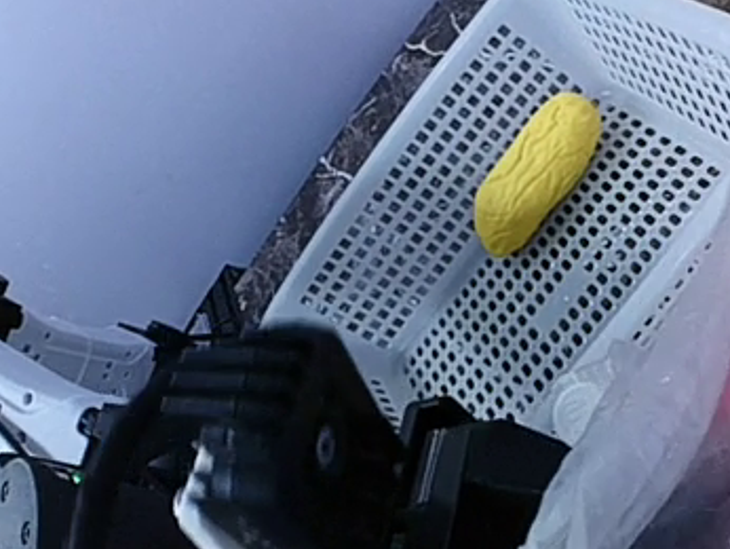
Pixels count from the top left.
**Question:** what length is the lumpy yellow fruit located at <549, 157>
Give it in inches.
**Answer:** That's around 4.7 in.

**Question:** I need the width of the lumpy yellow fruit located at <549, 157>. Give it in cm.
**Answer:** Maybe 4.7 cm.

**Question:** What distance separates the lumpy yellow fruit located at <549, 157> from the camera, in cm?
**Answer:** The camera is 44.8 cm from the lumpy yellow fruit located at <549, 157>.

